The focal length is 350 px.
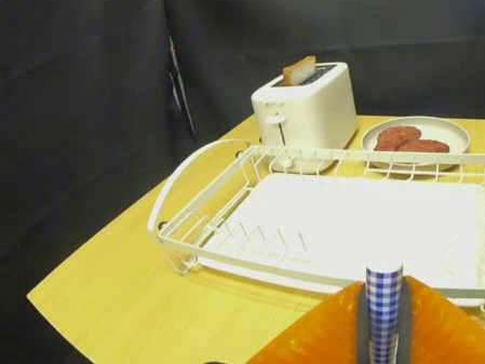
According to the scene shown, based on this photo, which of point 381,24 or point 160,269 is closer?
point 160,269

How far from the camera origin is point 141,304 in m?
0.432

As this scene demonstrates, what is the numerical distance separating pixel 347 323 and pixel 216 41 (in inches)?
37.77

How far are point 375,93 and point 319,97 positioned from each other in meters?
0.350

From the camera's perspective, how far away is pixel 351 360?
0.087 meters

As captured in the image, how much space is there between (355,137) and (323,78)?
179mm

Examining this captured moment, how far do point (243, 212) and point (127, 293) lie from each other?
0.748 feet

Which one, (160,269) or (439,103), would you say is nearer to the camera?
(160,269)

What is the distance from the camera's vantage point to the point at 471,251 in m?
0.334

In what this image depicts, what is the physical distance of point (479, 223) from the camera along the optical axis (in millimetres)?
363

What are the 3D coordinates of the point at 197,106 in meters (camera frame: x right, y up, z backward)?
(-0.150, 0.256, -1.075)

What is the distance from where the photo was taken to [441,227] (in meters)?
0.384

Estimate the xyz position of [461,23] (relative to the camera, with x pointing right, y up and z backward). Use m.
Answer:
(0.464, 0.417, -0.605)

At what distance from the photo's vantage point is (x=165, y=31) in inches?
37.29

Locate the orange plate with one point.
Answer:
[445, 341]

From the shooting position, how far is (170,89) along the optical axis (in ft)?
3.375

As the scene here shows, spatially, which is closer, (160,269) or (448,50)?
(160,269)

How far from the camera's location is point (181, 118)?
42.97 inches
